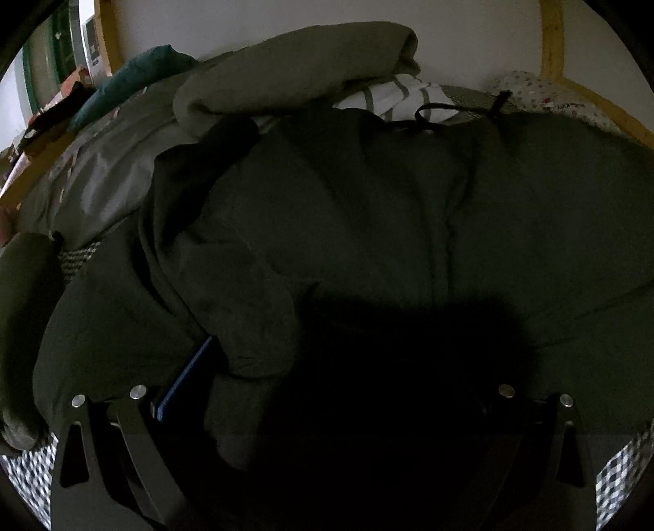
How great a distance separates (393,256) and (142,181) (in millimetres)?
310

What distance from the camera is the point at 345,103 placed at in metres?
0.24

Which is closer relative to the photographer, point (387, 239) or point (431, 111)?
point (387, 239)

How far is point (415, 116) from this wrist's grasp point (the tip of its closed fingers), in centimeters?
27.4

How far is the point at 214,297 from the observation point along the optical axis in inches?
4.60

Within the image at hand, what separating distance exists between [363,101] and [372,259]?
23.6 centimetres

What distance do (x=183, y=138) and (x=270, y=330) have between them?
27.9cm

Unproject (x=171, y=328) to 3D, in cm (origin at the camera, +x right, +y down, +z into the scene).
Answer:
(-8.7, 3.3, 12.3)

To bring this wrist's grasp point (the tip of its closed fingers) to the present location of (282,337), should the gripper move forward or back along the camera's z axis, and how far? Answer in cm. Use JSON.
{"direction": "back", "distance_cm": 2.2}

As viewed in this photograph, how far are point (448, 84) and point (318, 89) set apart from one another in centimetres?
89.7

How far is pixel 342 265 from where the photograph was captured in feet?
0.38

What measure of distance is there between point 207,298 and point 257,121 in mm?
222

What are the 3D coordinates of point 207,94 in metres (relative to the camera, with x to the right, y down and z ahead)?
(-0.140, -0.212, 0.224)

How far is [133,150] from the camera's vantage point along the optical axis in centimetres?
24.5

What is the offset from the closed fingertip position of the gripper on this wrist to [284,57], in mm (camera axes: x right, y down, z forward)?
(-50, -309, 104)

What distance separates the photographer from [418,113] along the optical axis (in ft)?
0.82

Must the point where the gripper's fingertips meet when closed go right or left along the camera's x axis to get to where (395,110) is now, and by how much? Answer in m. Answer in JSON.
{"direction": "right", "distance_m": 0.086}

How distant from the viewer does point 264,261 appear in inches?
4.76

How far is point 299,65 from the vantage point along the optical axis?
0.745 ft

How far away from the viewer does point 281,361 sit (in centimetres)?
10.4

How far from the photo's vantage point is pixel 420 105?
0.25m

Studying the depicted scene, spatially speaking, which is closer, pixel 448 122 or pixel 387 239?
pixel 387 239

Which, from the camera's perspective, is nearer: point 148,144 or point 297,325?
point 297,325

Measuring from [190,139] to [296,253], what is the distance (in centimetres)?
25.0

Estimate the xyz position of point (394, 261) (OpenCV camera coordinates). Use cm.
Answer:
(3.3, -0.5, 11.7)
